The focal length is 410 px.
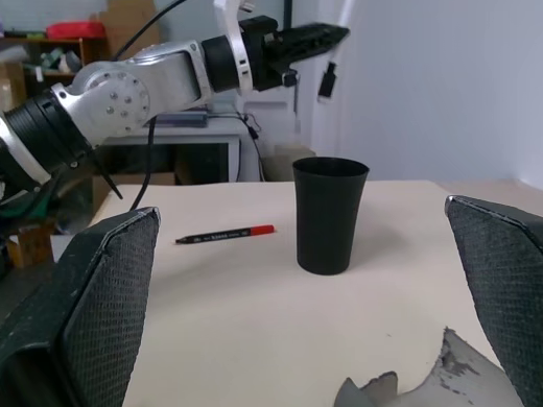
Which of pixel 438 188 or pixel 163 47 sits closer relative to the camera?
pixel 163 47

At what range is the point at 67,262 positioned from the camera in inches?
2.64

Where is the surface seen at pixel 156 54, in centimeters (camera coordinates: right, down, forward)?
(-9.7, -12.5, 33.8)

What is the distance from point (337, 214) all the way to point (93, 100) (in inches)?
9.86

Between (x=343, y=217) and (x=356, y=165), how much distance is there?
64 millimetres

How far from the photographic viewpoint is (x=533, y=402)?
7.2cm

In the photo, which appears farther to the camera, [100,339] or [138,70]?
[138,70]

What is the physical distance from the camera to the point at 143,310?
0.288 ft

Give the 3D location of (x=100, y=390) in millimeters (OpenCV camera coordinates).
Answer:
(-28, 31, 66)

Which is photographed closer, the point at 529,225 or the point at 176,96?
the point at 529,225

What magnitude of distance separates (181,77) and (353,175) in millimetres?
212

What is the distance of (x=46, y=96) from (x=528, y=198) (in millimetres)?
744

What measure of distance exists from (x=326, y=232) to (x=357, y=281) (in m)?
0.064

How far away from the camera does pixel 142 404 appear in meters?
0.278

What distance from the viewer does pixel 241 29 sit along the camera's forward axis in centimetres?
35.0

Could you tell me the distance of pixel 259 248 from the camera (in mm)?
500

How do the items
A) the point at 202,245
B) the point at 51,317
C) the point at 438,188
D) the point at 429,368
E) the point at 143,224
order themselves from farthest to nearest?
the point at 438,188 → the point at 202,245 → the point at 429,368 → the point at 143,224 → the point at 51,317

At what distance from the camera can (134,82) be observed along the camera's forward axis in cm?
32.7

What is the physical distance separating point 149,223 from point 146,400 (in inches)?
9.36

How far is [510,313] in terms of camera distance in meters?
0.078

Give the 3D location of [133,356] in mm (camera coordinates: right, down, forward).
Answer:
(-27, 30, 80)

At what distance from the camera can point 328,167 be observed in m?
0.473

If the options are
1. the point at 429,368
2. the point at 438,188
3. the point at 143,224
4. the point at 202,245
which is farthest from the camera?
the point at 438,188
